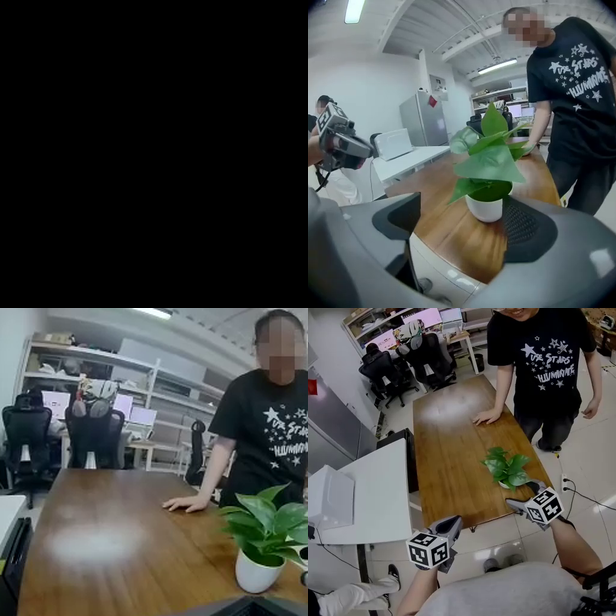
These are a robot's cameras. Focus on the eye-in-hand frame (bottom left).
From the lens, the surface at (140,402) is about 322 cm away.
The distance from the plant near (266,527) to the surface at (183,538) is 28 cm.
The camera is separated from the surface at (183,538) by 47 cm.
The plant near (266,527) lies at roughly 24 cm from the camera.
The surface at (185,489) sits 89 cm from the camera.
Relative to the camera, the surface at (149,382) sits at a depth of 312 cm.
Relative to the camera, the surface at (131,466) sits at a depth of 291 cm.
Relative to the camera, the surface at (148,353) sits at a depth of 361 cm.
